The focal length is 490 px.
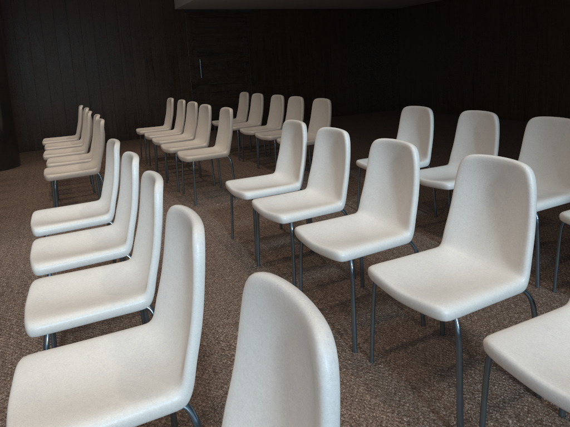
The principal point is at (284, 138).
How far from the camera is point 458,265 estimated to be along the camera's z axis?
2024 mm

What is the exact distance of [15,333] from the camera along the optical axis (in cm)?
255

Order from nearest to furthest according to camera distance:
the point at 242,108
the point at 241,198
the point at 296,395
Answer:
the point at 296,395 → the point at 241,198 → the point at 242,108

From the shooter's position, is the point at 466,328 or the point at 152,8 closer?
the point at 466,328

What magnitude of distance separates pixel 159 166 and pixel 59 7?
4.01m

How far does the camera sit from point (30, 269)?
3.38 meters

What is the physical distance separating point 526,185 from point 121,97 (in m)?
8.49

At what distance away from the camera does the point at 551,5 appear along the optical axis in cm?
830

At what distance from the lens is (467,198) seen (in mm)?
2121

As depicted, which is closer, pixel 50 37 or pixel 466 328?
pixel 466 328

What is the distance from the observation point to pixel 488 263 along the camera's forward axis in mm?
1982

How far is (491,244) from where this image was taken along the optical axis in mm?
2010

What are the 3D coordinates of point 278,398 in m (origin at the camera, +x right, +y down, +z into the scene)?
(-0.01, 0.53, 0.99)

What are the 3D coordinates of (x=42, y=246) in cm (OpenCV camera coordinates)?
(-124, 55, 249)

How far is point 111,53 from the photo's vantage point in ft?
29.8

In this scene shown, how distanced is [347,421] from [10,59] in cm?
858

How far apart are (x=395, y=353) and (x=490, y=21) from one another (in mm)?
8675

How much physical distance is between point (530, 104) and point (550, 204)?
6.88 meters

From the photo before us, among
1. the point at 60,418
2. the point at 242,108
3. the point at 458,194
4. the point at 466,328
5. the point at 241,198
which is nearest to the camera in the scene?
the point at 60,418

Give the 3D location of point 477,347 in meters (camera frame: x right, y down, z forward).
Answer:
(0.87, 0.95, 2.22)

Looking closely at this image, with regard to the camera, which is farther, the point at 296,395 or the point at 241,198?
the point at 241,198

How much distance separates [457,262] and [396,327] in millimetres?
578

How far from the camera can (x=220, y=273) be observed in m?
3.15
